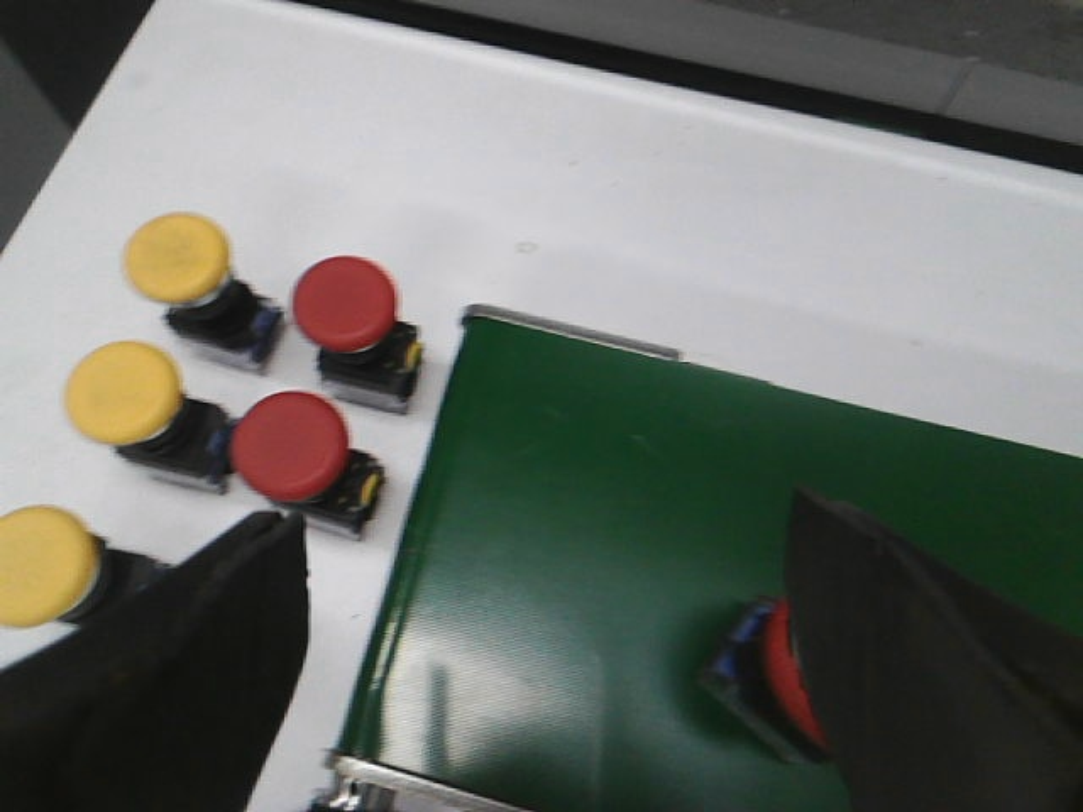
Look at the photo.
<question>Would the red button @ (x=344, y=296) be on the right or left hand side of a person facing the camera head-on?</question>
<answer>right</answer>
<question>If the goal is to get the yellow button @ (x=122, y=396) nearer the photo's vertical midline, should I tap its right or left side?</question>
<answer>left</answer>
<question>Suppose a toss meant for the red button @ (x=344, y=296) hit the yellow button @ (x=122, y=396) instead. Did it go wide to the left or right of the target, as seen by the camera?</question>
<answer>left</answer>
